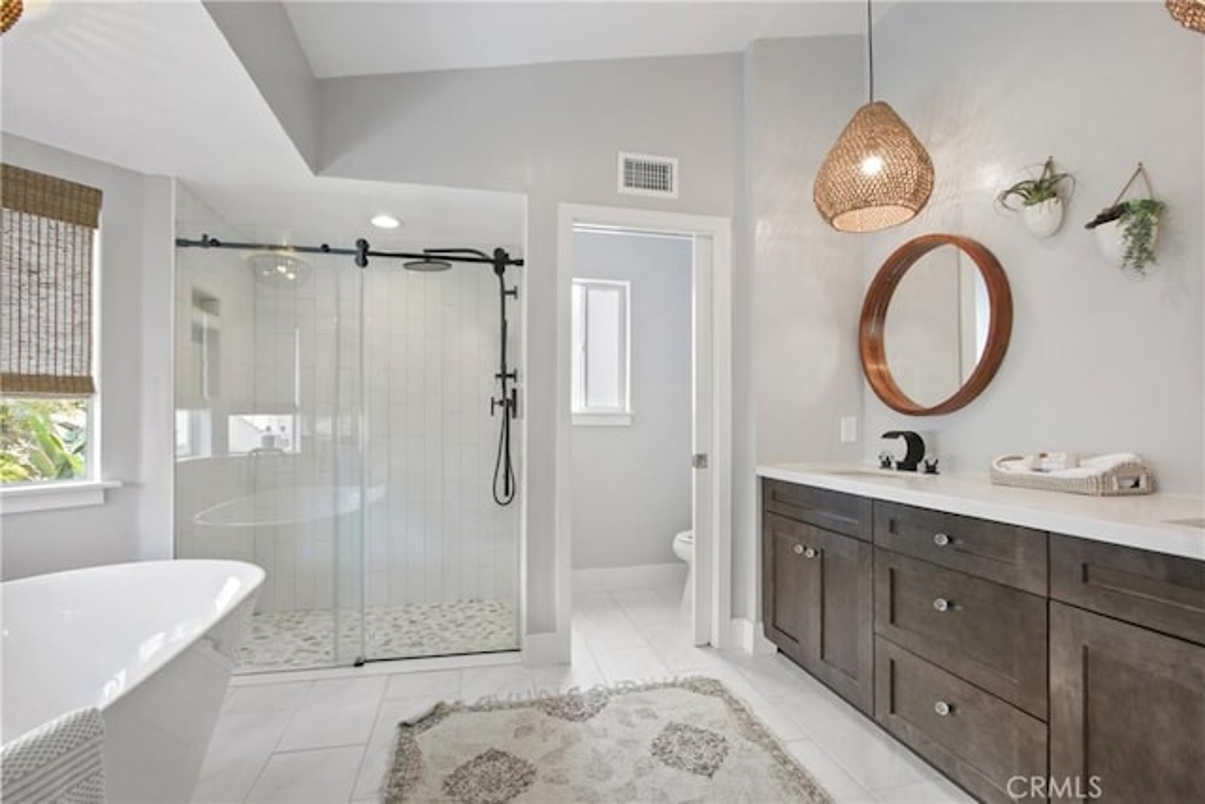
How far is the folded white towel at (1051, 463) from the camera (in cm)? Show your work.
Edge pixels: (1025, 462), (1079, 461)
Physical span ≈ 17.8 cm
Span in pixels = √((1079 − 1025)² + (462 − 461)²) = 54 px
Focal length ≈ 570 px
Distance from the camera = focal length × physical span ÷ span in pixels = 570 × 17.8 ÷ 54 = 187.9 cm
